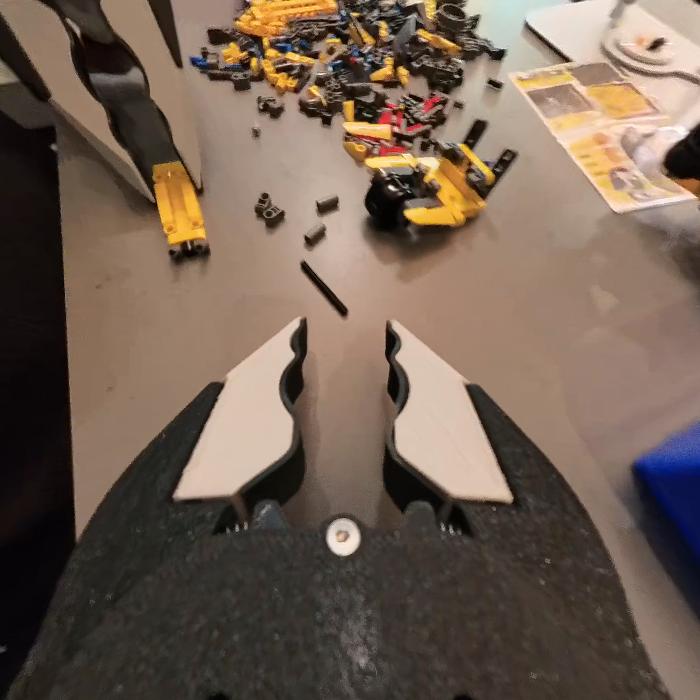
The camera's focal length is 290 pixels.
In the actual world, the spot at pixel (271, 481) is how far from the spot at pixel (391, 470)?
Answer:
~3.0 centimetres
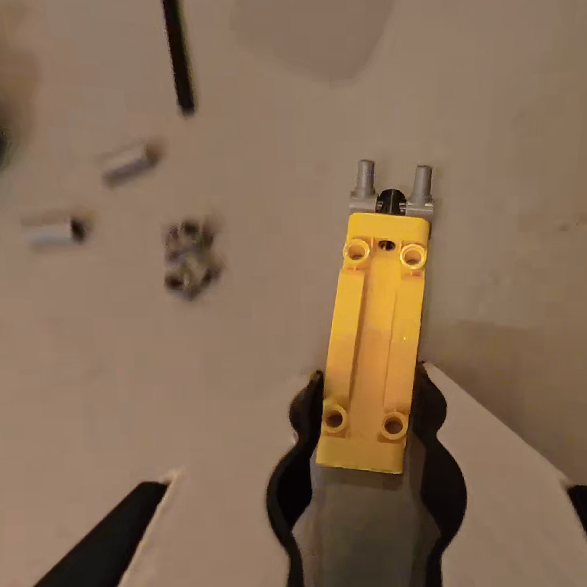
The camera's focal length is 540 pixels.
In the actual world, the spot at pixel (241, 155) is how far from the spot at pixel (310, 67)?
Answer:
~3.6 centimetres
